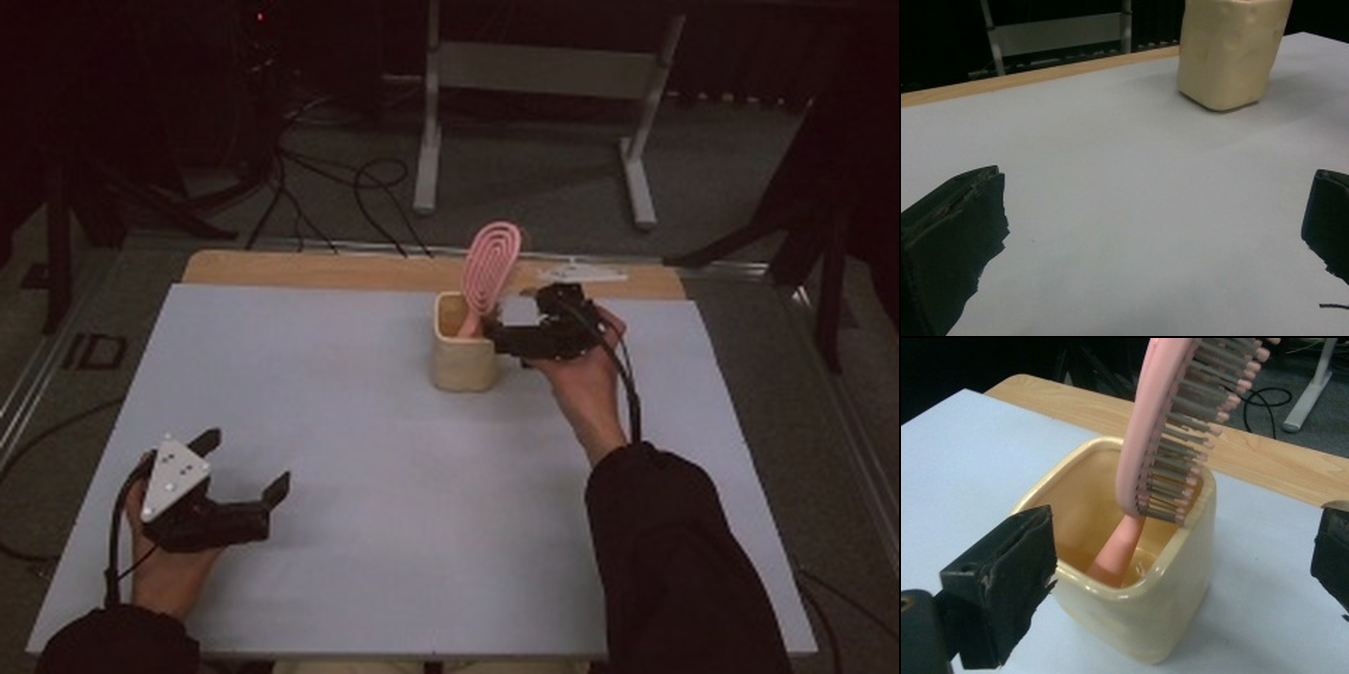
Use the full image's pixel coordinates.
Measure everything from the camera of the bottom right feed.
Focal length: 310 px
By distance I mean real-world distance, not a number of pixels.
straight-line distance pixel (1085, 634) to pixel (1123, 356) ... 1346 mm
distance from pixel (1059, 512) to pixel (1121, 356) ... 1340 mm
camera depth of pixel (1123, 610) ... 120 mm
